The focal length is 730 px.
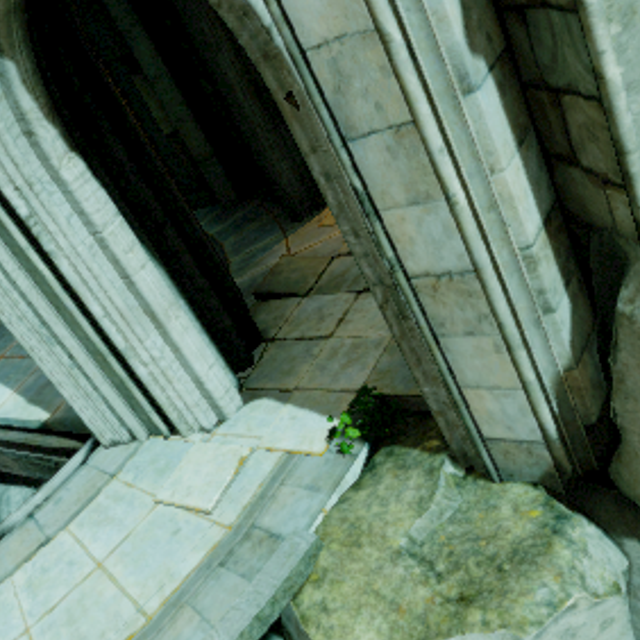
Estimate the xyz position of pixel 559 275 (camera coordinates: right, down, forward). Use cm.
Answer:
(137, -24, 464)

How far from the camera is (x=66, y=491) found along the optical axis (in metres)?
7.74

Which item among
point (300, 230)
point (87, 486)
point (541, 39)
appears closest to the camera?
point (541, 39)

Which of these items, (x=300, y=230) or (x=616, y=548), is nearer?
(x=616, y=548)

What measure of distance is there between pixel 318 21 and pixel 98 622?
4.98m

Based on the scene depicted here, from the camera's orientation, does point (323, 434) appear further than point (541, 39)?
Yes

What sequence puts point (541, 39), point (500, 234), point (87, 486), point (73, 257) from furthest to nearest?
point (87, 486) → point (73, 257) → point (500, 234) → point (541, 39)

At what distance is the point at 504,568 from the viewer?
4.92 meters

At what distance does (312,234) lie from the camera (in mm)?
10270

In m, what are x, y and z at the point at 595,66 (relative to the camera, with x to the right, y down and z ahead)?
(1.20, -1.13, 3.63)

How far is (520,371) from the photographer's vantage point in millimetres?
4700

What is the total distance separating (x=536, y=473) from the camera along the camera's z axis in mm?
5341

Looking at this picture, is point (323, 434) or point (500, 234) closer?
point (500, 234)

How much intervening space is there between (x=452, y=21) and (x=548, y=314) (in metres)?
1.80

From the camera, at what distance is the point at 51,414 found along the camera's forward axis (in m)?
9.59

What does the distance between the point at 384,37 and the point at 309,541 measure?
3.63 m

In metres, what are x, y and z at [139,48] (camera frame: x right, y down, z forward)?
(-2.88, -4.21, 11.30)

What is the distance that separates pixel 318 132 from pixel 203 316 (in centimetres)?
383

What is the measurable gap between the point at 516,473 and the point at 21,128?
474cm

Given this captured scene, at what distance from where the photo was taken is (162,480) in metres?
7.16

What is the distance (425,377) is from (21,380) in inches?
312

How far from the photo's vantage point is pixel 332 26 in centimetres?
375

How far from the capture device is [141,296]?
671cm
